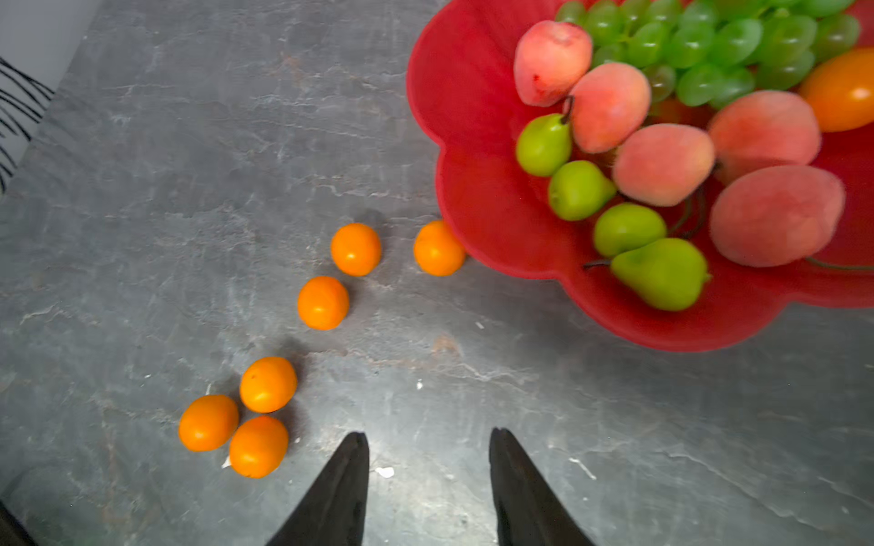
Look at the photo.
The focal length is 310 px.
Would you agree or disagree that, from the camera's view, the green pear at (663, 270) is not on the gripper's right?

disagree

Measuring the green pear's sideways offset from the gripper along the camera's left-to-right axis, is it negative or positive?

positive

